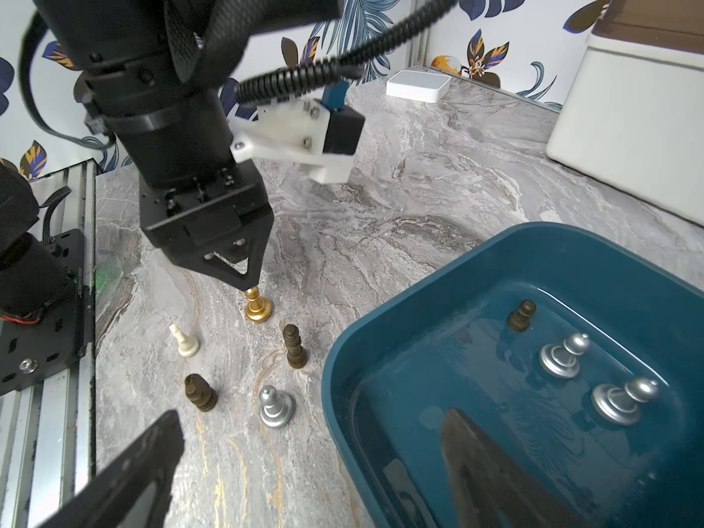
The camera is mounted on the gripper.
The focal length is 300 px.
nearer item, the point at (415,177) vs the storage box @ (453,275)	storage box @ (453,275)
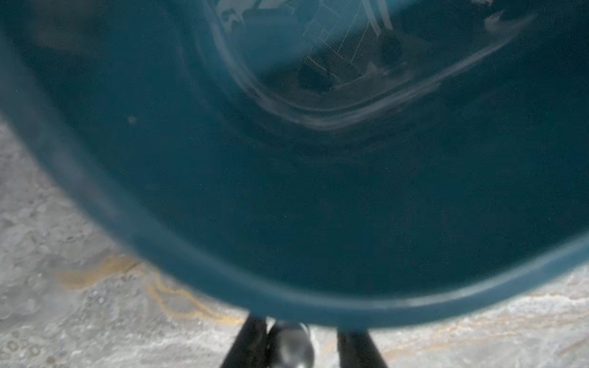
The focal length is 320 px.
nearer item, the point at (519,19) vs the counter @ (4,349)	point at (519,19)
